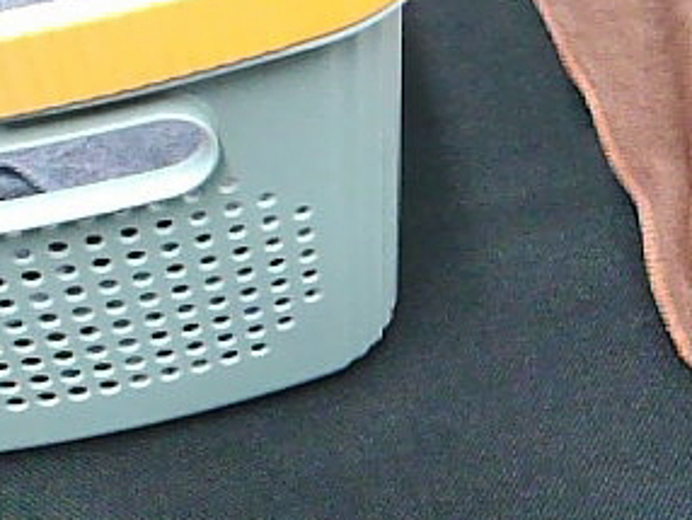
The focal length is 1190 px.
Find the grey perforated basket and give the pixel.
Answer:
[56,201]

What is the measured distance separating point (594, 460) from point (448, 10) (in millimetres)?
253

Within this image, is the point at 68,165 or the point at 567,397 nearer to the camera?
the point at 68,165

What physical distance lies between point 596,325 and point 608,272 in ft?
0.09

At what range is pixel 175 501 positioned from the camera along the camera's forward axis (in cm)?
41.2

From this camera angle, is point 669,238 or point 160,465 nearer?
point 160,465

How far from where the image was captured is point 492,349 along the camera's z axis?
1.462ft

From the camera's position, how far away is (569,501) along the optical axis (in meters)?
0.40

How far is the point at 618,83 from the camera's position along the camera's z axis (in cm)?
53.5

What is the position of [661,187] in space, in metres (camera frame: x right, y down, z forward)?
(0.129, -0.030, 0.492)

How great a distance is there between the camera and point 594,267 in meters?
0.47

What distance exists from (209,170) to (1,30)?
0.07m

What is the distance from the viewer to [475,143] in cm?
51.7

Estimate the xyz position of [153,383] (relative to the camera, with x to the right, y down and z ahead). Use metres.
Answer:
(-0.065, 0.042, 0.404)

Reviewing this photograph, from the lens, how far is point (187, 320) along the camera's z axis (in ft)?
1.26

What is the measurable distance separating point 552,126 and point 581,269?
0.08 metres

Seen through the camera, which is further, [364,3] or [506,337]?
[506,337]

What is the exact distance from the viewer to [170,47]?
0.29m
